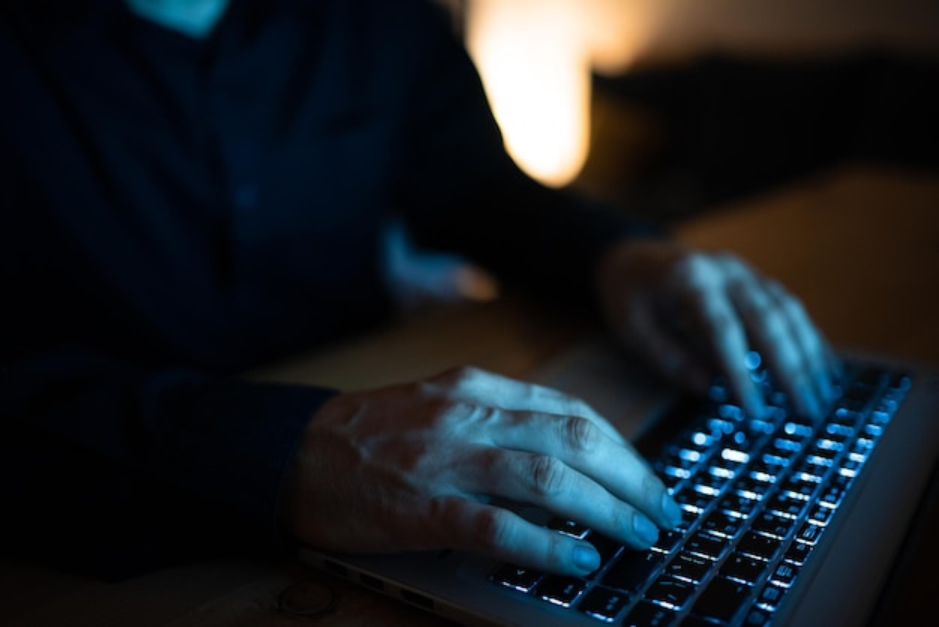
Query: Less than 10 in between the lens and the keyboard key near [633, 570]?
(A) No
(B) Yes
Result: A
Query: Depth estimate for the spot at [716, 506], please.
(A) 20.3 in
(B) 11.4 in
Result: A
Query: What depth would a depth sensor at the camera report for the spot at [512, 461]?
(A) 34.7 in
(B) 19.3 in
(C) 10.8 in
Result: B
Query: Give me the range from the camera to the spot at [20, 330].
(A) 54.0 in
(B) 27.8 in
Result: B
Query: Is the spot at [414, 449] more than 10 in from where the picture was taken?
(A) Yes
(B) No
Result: A
